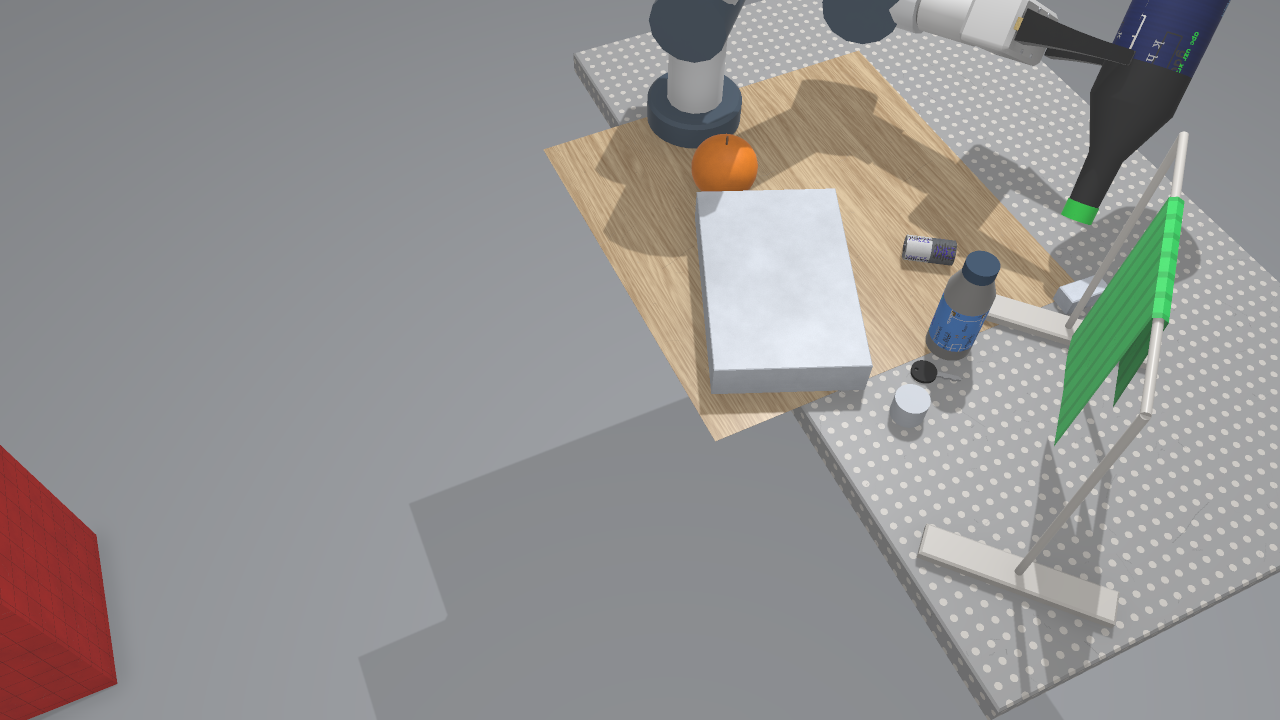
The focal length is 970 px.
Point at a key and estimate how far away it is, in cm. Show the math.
Position in the image: (929, 372)
Edge pixels: (911, 368), (960, 380)
Apparent span = sqrt((960 - 911)**2 + (380 - 368)**2) = 50 px
True span ~ 4.7 cm
Depth = focal length * true span / apparent span = 970 * 4.7 / 50 = 91.2 cm
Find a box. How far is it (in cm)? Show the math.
Position in the image: (779, 293)
Edge pixels: (702, 298), (855, 284)
Apparent span = sqrt((855 - 702)**2 + (298 - 284)**2) = 154 px
True span ~ 15.0 cm
Depth = focal length * true span / apparent span = 970 * 15.0 / 154 = 94.5 cm
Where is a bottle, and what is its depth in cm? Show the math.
Position in the image: (963, 307)
Edge pixels: (942, 295), (986, 315)
Apparent span = sqrt((986 - 942)**2 + (315 - 295)**2) = 48 px
True span ~ 4.2 cm
Depth = focal length * true span / apparent span = 970 * 4.2 / 48 = 84.9 cm
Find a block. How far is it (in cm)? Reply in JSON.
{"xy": [1074, 293], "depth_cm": 96.1}
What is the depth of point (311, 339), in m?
2.124
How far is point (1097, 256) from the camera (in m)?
1.017
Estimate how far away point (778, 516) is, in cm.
188.2
